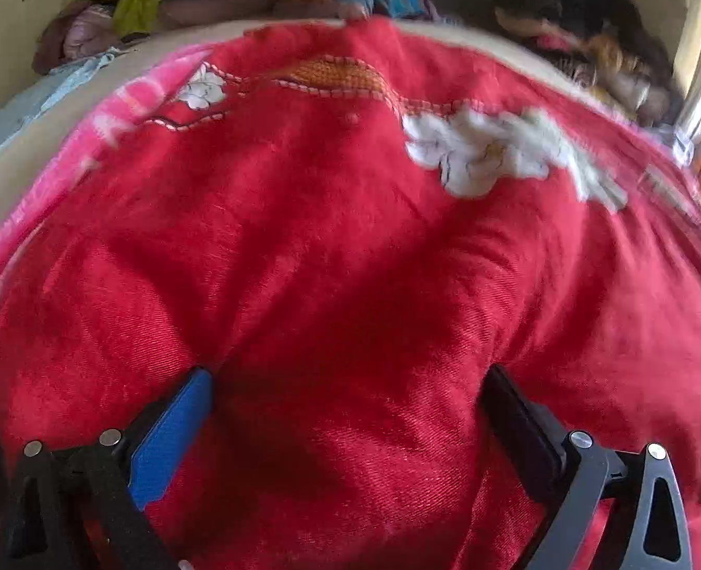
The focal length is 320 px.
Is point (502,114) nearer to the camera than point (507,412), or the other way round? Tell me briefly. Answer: point (507,412)
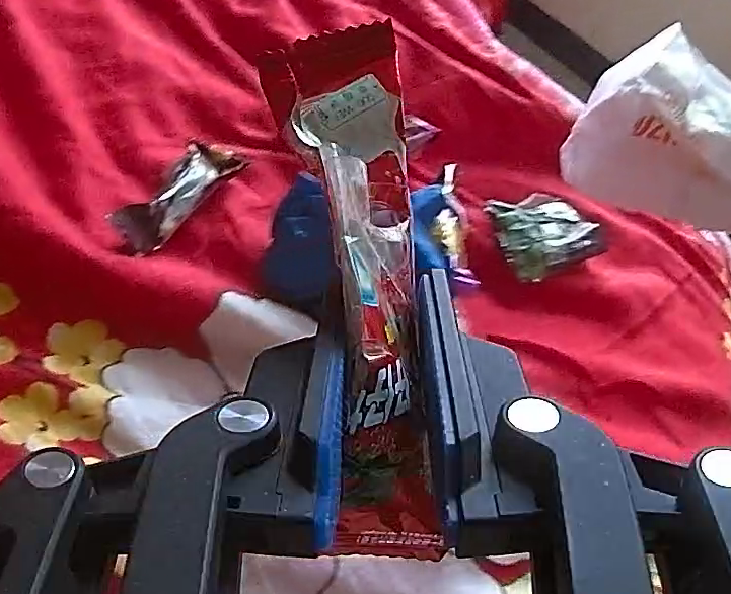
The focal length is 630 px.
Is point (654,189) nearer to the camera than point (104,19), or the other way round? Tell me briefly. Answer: point (654,189)
